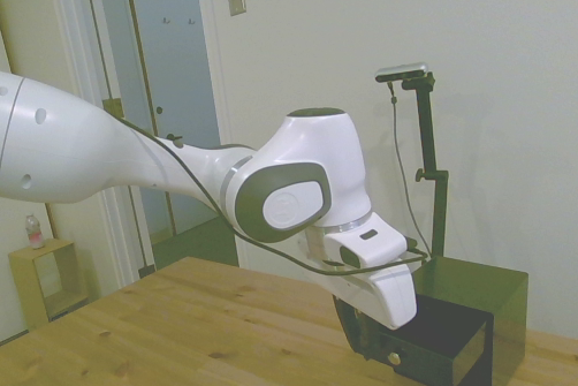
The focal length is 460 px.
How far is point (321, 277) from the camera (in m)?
0.632
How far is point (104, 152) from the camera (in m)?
0.420
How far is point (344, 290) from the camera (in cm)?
58.7
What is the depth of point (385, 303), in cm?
50.6
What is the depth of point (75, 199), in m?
0.426
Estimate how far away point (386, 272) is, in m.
0.504
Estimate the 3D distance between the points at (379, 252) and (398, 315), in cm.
7.5
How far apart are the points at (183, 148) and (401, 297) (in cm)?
30.7
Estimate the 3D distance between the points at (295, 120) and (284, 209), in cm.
10.1
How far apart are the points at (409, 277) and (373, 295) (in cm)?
4.7
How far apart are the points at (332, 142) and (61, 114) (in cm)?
27.0
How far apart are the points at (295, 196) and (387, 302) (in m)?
0.158
